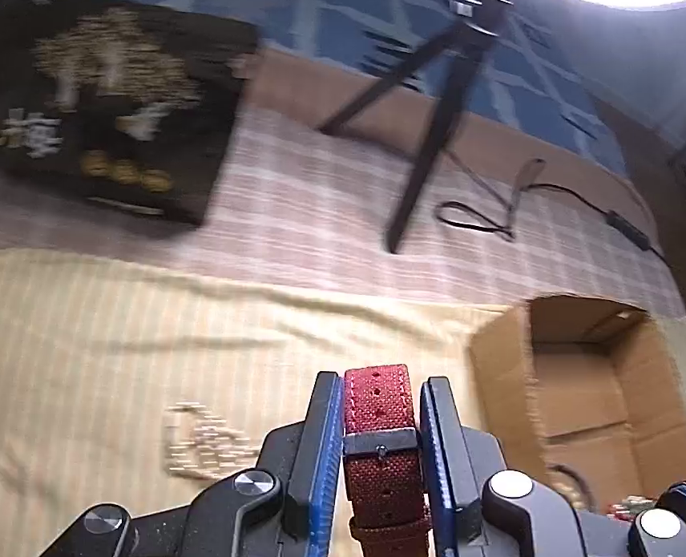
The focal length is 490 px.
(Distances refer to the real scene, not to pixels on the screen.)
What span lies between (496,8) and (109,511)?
12.74 inches

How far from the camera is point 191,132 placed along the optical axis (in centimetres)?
25.2

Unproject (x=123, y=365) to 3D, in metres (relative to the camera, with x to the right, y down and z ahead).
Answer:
(-0.121, 0.048, 0.249)

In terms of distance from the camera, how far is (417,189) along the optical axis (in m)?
0.360

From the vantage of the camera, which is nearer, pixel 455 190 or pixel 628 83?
pixel 455 190

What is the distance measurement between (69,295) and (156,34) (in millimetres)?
151

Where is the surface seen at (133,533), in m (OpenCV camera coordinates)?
(-0.036, 0.043, 0.071)

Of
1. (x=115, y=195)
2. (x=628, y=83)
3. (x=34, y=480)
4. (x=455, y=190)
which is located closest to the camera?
(x=34, y=480)

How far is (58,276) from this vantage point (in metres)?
0.256

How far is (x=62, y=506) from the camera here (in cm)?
19.9

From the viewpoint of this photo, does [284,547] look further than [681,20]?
No

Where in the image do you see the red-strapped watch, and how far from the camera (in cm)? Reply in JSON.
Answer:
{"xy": [385, 464], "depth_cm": 11.3}

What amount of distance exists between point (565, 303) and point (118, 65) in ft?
1.060

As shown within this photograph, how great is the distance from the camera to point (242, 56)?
22.2 cm

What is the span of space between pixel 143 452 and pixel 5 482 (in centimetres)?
8.0

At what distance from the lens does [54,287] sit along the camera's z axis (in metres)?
0.253

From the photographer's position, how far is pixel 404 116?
0.475m

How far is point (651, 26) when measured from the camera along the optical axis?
4.745 ft
